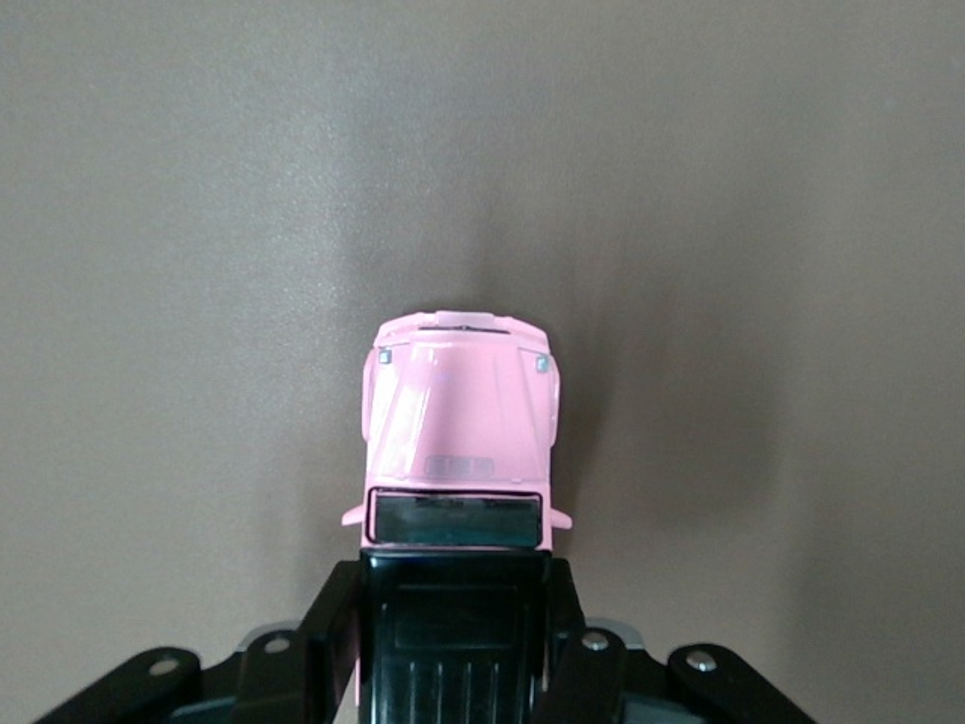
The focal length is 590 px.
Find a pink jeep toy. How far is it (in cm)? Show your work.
Pixel: (460, 388)
Endpoints: (456, 547), (458, 312)
Size in pixels = √((458 − 456)² + (547 − 312)²) = 235 px
Real size ≈ 5.7 cm
Distance from the camera = focal length × real size ÷ size in pixels = 590 × 5.7 ÷ 235 = 14.3 cm
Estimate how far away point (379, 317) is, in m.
0.169
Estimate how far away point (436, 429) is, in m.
0.137
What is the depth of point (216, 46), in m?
0.157
